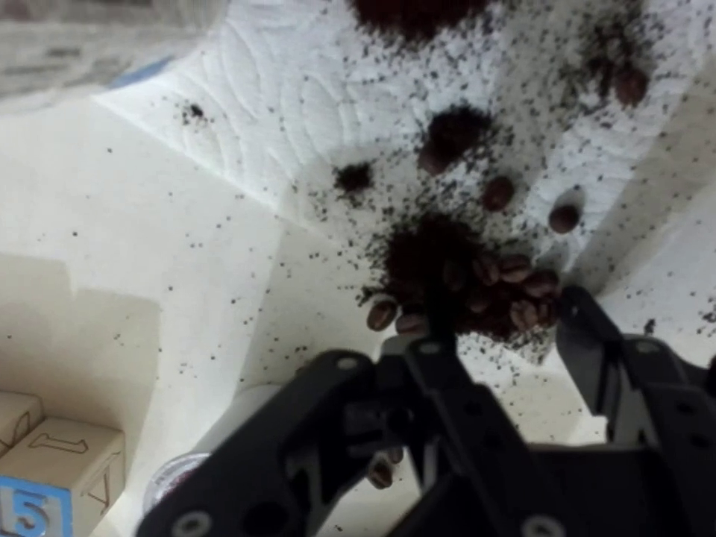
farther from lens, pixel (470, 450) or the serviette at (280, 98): the serviette at (280, 98)
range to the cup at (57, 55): 9.2 cm
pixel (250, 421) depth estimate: 10.4 cm
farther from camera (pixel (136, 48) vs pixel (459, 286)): pixel (459, 286)
